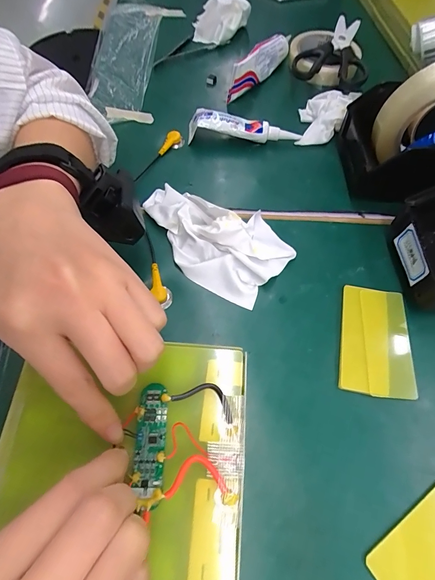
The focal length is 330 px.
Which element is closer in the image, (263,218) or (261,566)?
(261,566)

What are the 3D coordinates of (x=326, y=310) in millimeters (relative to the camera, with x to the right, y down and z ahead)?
(101, 18, 304)

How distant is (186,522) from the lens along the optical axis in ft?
0.595

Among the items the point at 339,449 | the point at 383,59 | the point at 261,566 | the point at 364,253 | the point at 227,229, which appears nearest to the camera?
the point at 261,566

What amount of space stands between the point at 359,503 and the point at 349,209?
0.270m

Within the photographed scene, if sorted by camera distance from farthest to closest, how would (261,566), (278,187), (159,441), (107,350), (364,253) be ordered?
1. (278,187)
2. (364,253)
3. (261,566)
4. (159,441)
5. (107,350)

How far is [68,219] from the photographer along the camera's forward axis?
18.5 cm

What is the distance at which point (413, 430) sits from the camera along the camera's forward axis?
0.869ft

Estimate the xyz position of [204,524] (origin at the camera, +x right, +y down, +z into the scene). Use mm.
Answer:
(-7, 127, 180)

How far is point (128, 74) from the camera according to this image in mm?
464

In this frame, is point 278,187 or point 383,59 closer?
point 278,187

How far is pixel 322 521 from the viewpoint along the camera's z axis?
0.241 m

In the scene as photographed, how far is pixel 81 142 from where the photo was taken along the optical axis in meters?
0.294

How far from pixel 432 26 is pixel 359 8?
8.69 inches

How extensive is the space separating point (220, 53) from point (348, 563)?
0.617m

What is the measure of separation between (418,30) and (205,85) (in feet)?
0.881

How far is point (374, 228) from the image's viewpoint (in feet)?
1.144

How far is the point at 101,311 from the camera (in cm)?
15.5

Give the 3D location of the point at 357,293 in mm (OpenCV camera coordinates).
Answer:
(132, 3, 310)

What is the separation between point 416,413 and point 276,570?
0.522 ft

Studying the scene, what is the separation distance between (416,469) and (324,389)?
0.287 feet

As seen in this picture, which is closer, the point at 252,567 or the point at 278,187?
the point at 252,567

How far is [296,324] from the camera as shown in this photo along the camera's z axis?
30.0cm
